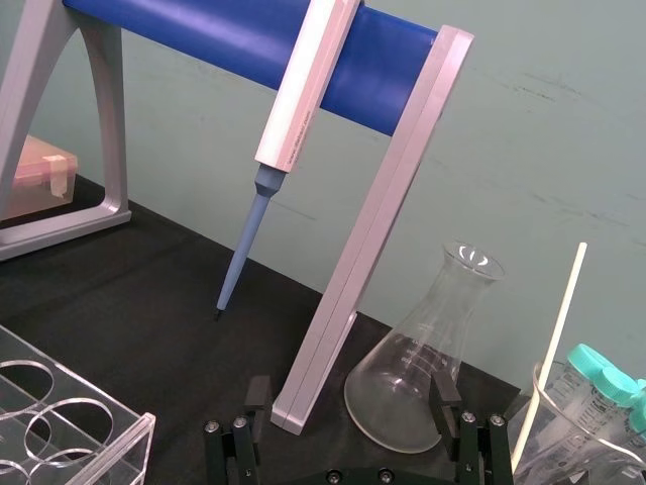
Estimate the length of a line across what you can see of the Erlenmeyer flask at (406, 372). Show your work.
Actual size: about 15.4 cm
Opposite edges: (379, 443), (458, 242)
Apparent size = sqrt((458 - 379)^2 + (443 - 242)^2) = 216 px
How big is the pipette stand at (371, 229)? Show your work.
Actual size: about 27.6 cm
Opposite edges: (284, 429), (459, 30)
Apparent size = sqrt((459 - 284)^2 + (429 - 30)^2) = 436 px
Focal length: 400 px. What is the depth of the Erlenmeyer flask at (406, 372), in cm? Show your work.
Depth = focal length * actual size / apparent size = 400 * 15.4 / 216 = 28.5 cm
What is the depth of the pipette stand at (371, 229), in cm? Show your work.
Depth = focal length * actual size / apparent size = 400 * 27.6 / 436 = 25.3 cm
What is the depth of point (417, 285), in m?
0.668
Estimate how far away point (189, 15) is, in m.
0.263
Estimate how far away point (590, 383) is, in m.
0.255
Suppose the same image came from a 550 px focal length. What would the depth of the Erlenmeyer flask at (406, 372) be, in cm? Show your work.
Depth = focal length * actual size / apparent size = 550 * 15.4 / 216 = 39.2 cm
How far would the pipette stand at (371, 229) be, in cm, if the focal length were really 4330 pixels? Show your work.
Depth = focal length * actual size / apparent size = 4330 * 27.6 / 436 = 274.1 cm
